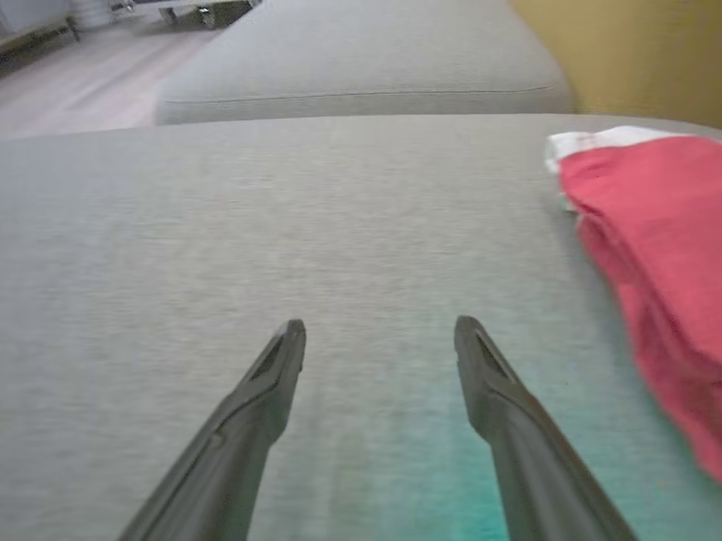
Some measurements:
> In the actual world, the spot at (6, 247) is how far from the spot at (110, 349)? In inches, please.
~4.2 inches
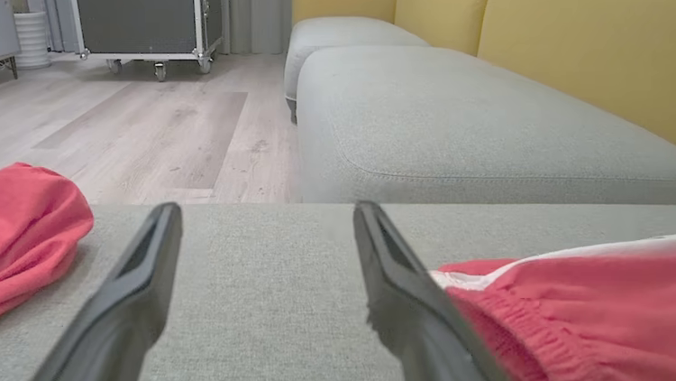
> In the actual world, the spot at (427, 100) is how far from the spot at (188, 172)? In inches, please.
~32.5 inches
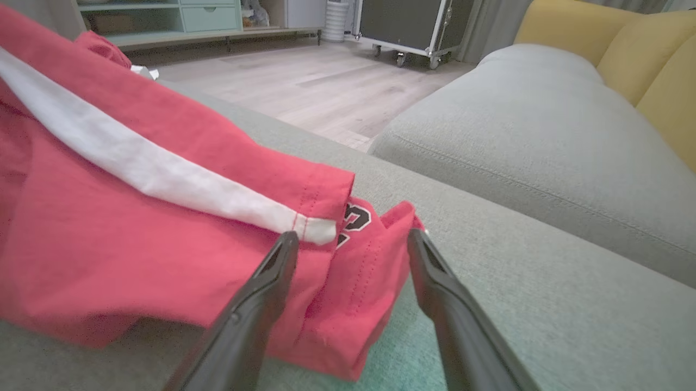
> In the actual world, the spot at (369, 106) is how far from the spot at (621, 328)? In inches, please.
~59.8 inches
